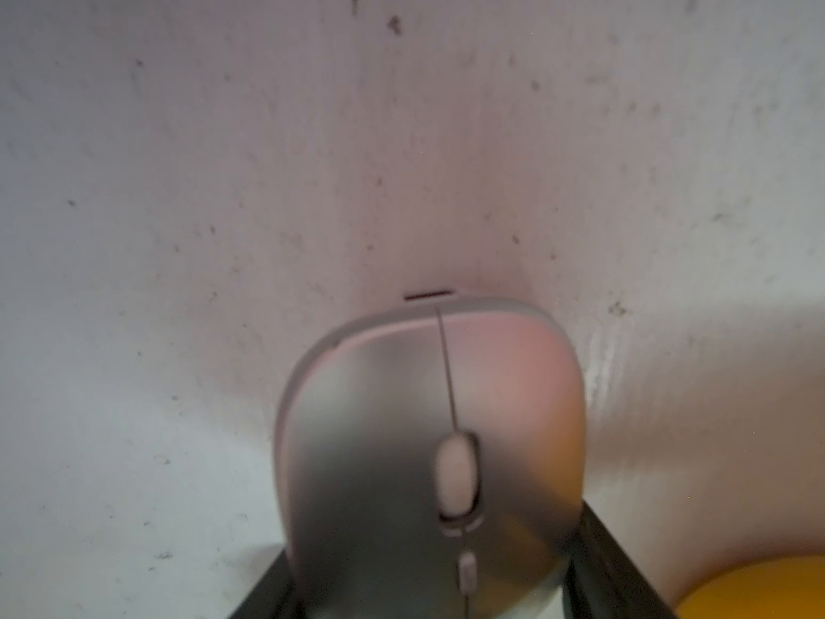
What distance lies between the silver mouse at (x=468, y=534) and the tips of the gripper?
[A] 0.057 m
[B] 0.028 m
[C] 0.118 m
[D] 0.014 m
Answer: [B]
